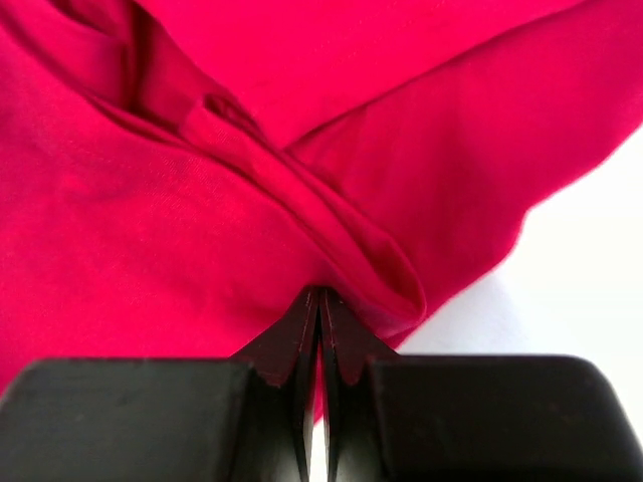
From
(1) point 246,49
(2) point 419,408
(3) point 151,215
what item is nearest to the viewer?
(2) point 419,408

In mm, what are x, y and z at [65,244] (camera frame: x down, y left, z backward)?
(2, 92, -143)

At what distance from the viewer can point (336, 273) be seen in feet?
0.444

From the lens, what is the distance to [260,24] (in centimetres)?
11.9

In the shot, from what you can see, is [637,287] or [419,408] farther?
[637,287]

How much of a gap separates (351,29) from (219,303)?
0.102 metres

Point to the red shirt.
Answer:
[152, 230]

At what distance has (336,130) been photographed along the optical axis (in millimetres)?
131

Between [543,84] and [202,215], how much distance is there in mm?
123

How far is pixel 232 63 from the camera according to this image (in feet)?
0.389

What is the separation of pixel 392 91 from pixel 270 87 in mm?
39

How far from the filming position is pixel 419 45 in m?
0.120

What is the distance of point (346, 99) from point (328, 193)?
0.030 meters

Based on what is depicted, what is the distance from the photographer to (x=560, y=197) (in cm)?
14.2

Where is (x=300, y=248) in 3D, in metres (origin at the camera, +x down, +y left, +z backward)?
(0.003, 0.006, -0.136)

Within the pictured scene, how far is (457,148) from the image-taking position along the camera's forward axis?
13.3 centimetres

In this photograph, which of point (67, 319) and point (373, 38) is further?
point (67, 319)

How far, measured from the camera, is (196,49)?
11.7cm
